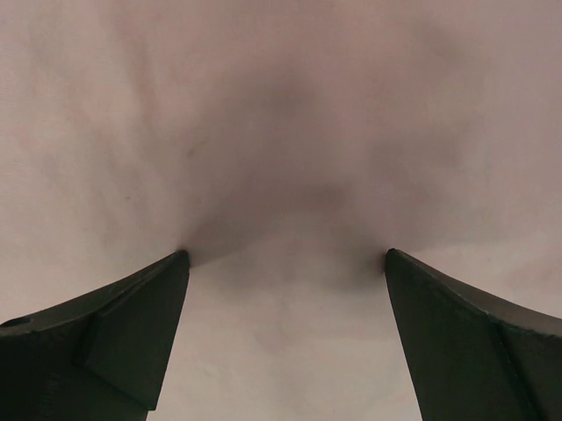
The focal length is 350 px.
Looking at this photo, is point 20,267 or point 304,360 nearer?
point 20,267

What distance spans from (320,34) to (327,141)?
3.7cm

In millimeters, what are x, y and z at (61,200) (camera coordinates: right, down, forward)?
(-90, -6, 136)

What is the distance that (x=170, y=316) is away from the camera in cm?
12.7

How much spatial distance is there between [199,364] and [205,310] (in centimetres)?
3.9

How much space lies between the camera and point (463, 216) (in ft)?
0.49

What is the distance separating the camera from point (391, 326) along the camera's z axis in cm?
18.0

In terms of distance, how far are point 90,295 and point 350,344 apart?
0.441 feet

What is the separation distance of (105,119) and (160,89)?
2.3 centimetres

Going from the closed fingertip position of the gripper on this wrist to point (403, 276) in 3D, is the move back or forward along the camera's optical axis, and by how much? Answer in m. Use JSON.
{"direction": "back", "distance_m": 0.024}

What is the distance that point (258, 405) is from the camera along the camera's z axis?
0.671 feet

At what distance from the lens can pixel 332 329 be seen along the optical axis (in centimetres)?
17.8

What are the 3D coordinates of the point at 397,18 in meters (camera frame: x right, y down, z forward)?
(0.036, -0.065, 0.113)

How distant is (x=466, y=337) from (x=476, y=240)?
0.295ft

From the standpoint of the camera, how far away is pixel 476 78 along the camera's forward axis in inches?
4.87

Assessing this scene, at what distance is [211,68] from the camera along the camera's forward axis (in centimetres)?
11.7

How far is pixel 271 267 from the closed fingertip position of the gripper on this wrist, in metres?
0.01

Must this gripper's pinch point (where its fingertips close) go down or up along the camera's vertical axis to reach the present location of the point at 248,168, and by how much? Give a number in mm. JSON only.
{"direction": "up", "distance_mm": 36}

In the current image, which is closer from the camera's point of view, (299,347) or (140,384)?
(140,384)

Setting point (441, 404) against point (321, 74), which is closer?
point (441, 404)

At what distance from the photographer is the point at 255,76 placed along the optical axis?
119mm

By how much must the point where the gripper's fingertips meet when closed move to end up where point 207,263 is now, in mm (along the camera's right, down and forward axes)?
(-34, 3, 5)

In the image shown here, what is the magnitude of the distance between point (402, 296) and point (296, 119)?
76mm

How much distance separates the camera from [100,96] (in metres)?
0.12

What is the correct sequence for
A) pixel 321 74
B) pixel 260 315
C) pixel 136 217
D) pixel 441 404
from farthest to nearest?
pixel 260 315
pixel 136 217
pixel 321 74
pixel 441 404

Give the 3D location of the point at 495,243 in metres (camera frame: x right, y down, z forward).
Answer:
(0.096, 0.013, 0.159)

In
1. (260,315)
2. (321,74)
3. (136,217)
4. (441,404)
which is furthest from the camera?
(260,315)
